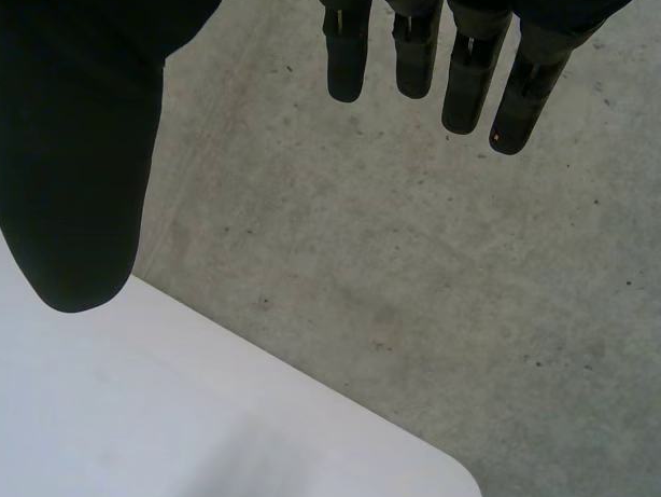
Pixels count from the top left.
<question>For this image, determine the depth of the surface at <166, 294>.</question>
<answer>0.729 meters</answer>
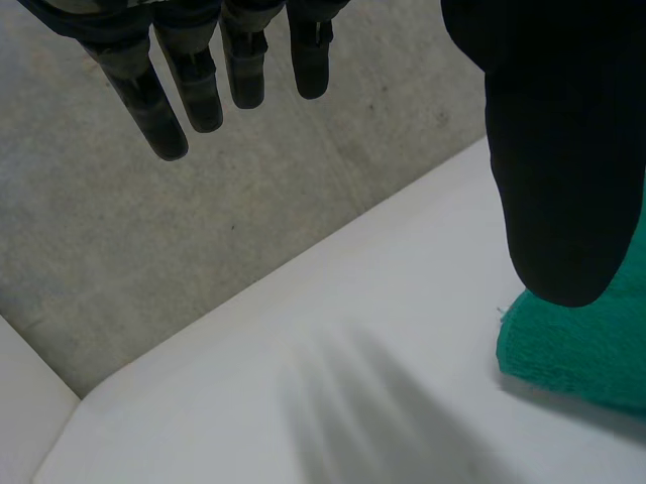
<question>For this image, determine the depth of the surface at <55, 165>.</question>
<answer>0.574 meters</answer>
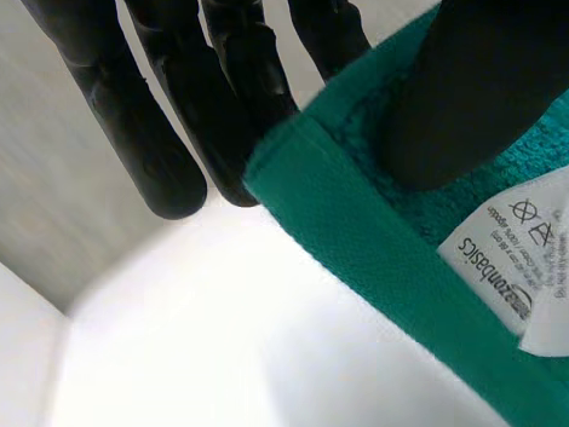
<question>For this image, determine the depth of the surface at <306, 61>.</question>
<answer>0.699 meters</answer>
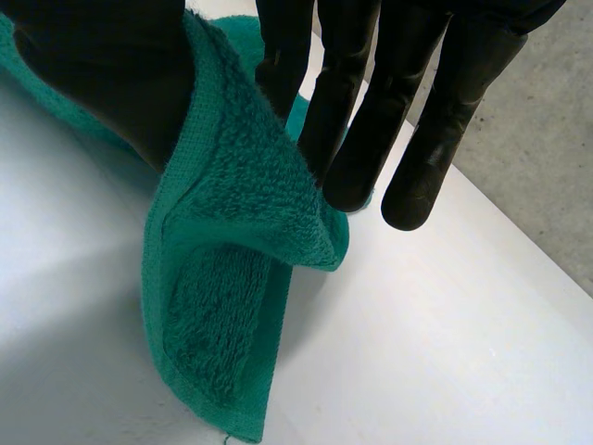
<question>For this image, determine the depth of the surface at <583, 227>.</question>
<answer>0.524 meters</answer>
